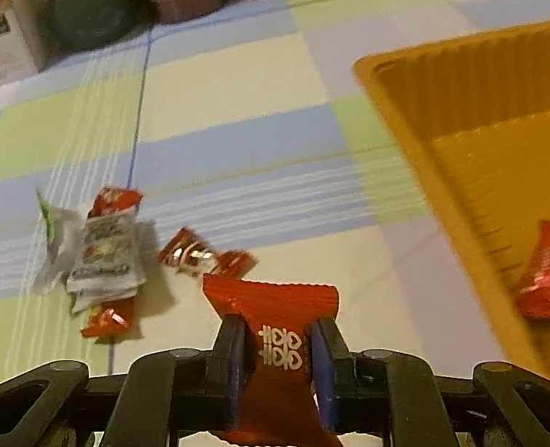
When point (398, 375) and point (269, 208) are compared by distance to the camera, the closer is point (398, 375).
The depth of point (216, 120) minus the depth of point (533, 408) comes out to 37.8 cm.
The range from the camera to the red candy packet at pixel (280, 351) is 13.3 cm.
The camera's distance to point (259, 208) comes out to 37.0 cm.
Seen from the camera, point (331, 158) lies at a depth of 39.1 cm.
Relative to the camera, point (189, 139) sits at a depth of 44.7 cm.
